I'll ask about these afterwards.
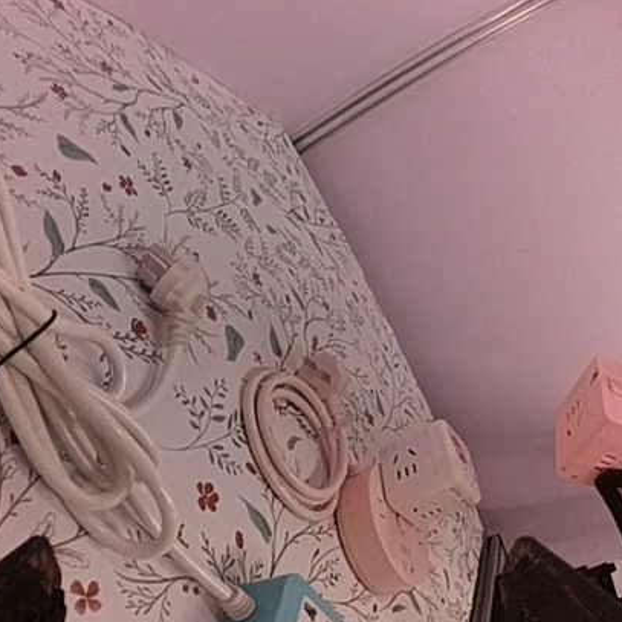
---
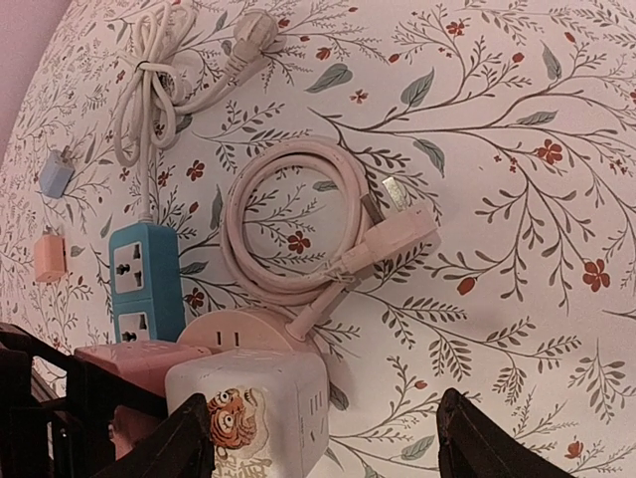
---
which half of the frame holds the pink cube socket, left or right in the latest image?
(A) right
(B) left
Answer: B
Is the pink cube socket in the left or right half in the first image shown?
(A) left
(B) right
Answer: B
